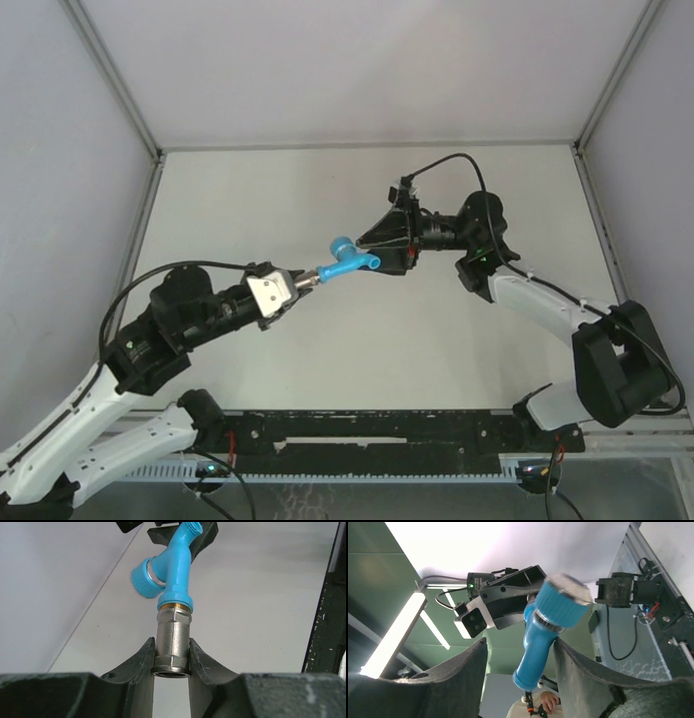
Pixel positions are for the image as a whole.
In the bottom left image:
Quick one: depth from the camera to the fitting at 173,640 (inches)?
4.8 inches.
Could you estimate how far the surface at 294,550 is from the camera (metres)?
0.461 metres.
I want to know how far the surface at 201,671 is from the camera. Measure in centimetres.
8.0 centimetres.
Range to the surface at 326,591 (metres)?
0.387 metres.
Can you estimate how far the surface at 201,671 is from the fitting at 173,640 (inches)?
1.8 inches.
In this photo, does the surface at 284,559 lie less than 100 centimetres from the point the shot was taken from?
Yes.
